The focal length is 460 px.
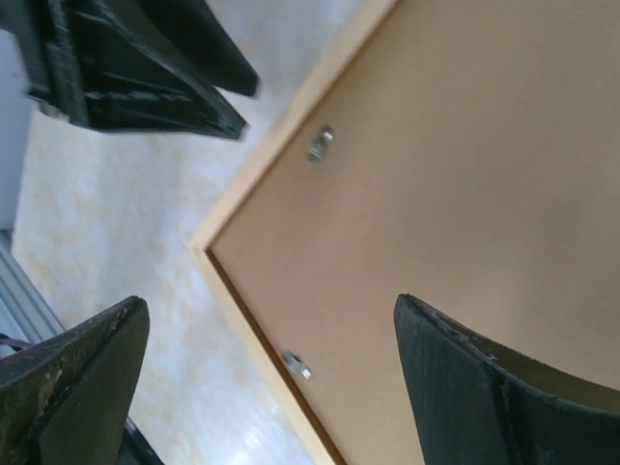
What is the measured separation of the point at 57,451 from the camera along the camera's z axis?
0.084 metres

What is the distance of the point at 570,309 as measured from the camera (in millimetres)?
202

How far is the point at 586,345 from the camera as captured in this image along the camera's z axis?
199mm

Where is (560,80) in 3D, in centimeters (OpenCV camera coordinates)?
(10.6, -6.4, 19.9)

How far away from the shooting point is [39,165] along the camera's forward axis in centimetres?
48.3

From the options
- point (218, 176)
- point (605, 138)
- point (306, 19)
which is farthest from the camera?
point (218, 176)

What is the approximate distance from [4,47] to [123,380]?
507 millimetres

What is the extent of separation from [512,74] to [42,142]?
1.519 ft

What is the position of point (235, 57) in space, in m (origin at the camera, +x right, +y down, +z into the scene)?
(-0.040, -0.094, 0.243)

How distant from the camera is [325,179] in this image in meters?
0.270

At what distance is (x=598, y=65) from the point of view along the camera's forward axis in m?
0.191

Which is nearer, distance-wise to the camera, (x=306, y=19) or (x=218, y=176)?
(x=306, y=19)

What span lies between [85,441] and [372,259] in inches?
7.21

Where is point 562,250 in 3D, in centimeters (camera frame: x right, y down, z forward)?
(10.9, 0.8, 20.3)

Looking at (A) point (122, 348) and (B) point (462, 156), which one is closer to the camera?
(A) point (122, 348)

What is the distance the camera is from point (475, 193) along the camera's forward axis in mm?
222

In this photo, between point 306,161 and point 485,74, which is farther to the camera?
point 306,161

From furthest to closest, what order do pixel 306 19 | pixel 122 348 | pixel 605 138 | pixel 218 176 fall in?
pixel 218 176 > pixel 306 19 > pixel 605 138 > pixel 122 348

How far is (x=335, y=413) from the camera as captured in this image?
0.910 ft

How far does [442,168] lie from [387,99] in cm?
4.8

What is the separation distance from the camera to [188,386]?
14.19 inches

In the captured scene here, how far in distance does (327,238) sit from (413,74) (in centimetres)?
10.1

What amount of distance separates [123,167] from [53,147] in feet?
0.433
